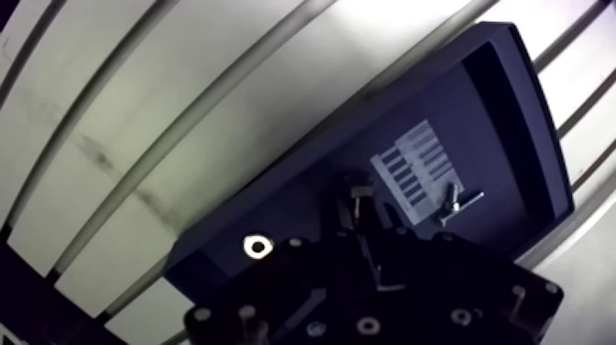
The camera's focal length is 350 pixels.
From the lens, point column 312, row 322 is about 0.094 metres away.
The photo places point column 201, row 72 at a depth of 0.159 metres.
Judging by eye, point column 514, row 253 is 0.181 metres from the camera.
